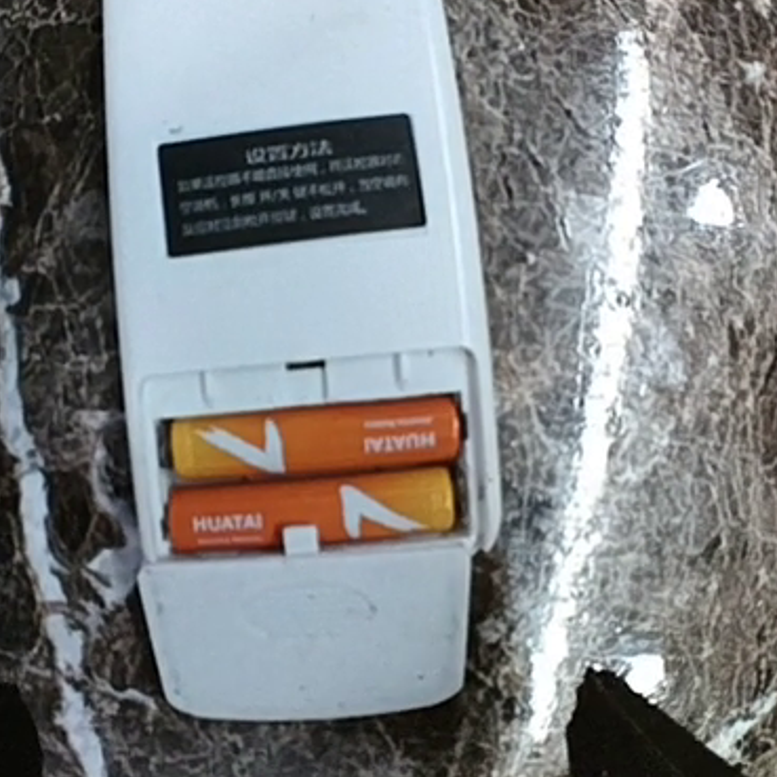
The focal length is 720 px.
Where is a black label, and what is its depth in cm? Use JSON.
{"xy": [333, 180], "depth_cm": 10.0}
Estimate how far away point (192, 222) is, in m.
0.101
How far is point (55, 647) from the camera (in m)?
0.119
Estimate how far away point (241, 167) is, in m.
0.101
